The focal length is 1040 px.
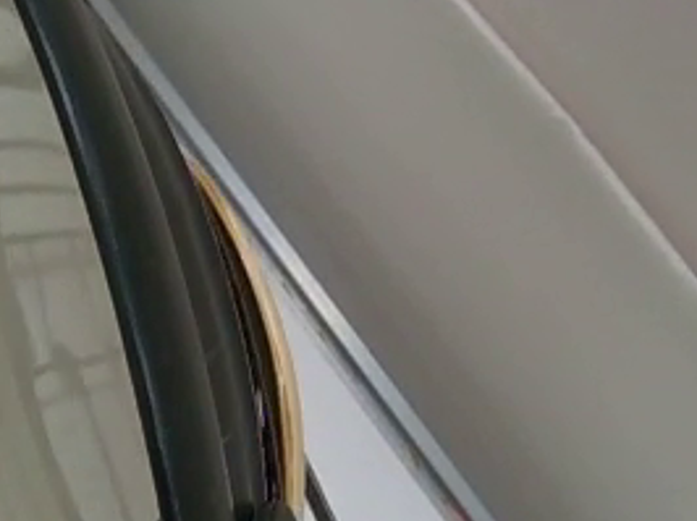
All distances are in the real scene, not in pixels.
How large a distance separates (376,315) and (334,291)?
0.083 ft

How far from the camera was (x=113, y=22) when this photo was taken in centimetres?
59.2

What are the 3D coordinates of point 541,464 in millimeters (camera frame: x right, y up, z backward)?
(90, -96, -484)

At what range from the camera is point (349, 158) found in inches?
19.97

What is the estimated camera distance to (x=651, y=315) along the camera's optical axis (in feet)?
1.362

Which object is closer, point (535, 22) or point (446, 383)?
point (535, 22)

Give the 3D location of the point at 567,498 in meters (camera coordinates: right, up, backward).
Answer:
(0.101, -0.111, -0.478)

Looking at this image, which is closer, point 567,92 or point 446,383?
point 567,92

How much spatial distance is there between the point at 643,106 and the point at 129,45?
0.310 m

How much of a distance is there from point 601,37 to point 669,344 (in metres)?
0.120

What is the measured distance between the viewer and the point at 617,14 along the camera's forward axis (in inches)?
15.00

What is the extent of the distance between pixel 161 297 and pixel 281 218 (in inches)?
17.17

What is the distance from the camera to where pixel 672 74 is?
0.374 meters

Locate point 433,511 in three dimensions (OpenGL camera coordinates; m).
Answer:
(0.039, -0.117, -0.475)

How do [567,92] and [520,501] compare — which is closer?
[567,92]

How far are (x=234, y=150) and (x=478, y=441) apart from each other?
0.655 feet

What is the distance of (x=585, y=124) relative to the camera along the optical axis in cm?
40.7

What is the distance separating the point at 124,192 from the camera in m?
0.110

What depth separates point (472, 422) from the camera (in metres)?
0.502

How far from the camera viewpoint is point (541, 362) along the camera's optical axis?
18.37 inches
